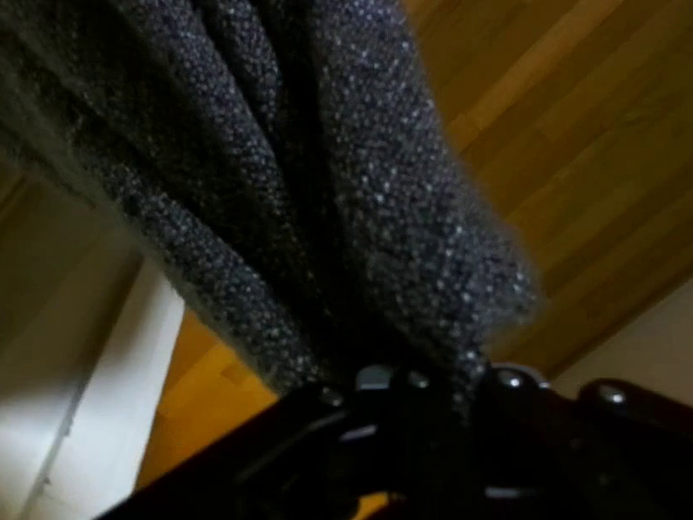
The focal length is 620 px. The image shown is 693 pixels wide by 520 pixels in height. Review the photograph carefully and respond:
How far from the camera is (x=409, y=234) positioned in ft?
0.450

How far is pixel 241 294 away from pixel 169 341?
0.726 m

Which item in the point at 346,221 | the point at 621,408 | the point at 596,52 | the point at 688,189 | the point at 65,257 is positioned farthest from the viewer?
the point at 688,189

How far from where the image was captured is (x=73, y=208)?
1.479 feet

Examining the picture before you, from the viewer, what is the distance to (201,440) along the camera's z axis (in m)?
1.504

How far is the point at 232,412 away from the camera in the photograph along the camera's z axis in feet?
4.809

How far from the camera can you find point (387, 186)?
0.456 feet

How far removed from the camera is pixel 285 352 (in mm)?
144

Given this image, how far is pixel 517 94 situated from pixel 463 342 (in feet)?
3.691

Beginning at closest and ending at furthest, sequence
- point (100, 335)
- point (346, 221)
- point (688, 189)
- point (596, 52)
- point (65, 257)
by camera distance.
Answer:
point (346, 221) < point (65, 257) < point (100, 335) < point (596, 52) < point (688, 189)

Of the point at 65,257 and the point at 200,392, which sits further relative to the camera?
the point at 200,392

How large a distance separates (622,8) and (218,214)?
1.174 m

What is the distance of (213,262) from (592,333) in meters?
1.453

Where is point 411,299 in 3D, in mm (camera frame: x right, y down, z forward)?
(14, 9, 135)

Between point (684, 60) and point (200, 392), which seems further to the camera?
point (200, 392)

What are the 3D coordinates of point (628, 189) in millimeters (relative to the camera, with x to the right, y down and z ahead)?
(573, -143, 1294)

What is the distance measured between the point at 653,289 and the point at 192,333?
103.4 cm

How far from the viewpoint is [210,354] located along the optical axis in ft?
4.532

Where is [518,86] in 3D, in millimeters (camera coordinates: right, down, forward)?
(315, -319, 1164)

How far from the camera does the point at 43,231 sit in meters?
0.458

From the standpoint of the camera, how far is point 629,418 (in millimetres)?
115

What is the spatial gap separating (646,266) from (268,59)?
4.614ft

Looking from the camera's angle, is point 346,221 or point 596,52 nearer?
point 346,221
